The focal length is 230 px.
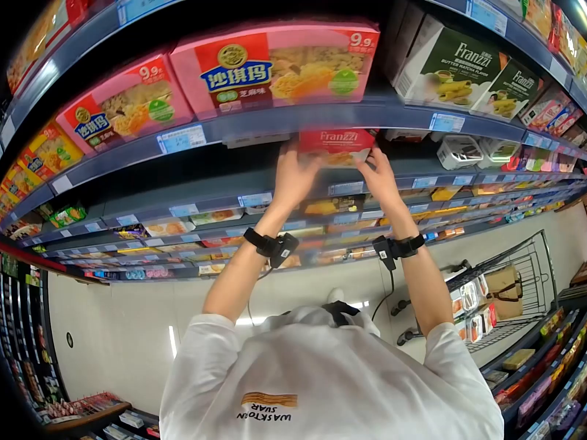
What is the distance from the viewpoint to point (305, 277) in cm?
139.3

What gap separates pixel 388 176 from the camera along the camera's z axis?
1.296 ft

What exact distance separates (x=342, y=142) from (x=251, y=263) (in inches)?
11.29

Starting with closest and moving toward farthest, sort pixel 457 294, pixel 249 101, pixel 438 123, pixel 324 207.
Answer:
pixel 249 101, pixel 438 123, pixel 324 207, pixel 457 294

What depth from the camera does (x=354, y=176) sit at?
532mm

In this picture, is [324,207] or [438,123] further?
[324,207]

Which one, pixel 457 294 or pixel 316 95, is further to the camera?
pixel 457 294

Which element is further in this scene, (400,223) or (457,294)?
(457,294)

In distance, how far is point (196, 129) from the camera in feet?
0.960

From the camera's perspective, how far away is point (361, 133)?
1.350 ft

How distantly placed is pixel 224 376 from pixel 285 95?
1.271 feet

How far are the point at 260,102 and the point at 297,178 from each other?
0.503 ft

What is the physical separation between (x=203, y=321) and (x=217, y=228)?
448 millimetres

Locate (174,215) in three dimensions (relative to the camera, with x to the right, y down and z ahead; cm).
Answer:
(-31.4, -1.3, 53.7)

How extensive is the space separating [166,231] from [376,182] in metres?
0.674

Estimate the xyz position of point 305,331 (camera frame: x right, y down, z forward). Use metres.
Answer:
(0.021, 0.230, 0.423)

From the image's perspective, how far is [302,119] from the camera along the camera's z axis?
0.562 meters

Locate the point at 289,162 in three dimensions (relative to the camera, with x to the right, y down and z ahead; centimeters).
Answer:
(-0.9, -10.7, 41.0)

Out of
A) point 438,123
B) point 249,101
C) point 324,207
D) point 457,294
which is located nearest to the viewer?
point 249,101

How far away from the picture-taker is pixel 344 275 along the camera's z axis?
1.408m

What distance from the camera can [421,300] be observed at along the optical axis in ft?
1.147

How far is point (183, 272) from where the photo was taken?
1.298 metres

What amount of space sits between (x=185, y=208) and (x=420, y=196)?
29.81 inches
